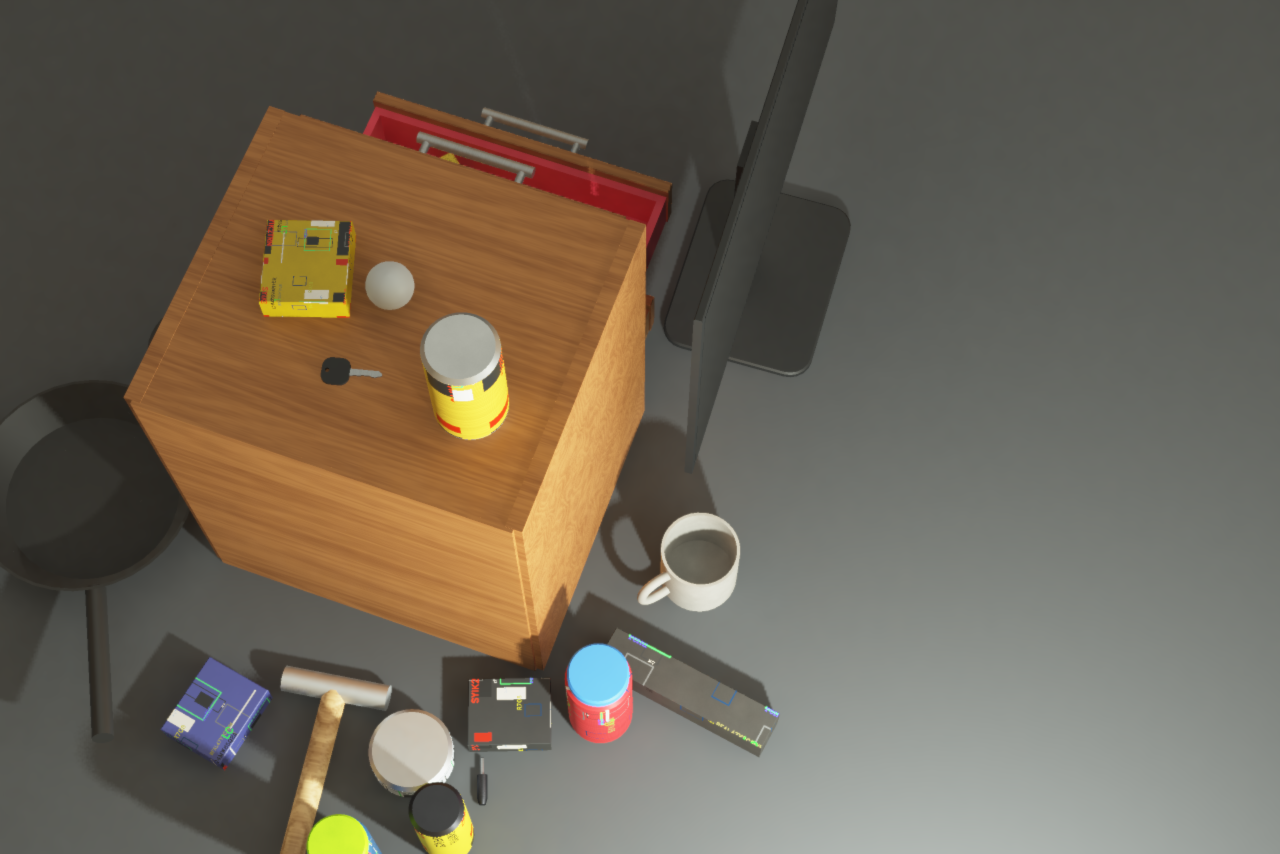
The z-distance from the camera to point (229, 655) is 2.1m.
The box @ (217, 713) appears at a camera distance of 2.0m.
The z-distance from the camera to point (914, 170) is 2.3m.
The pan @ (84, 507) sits 2.1m from the camera.
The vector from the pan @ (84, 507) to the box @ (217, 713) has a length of 0.3m.
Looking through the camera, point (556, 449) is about 1.7m away.
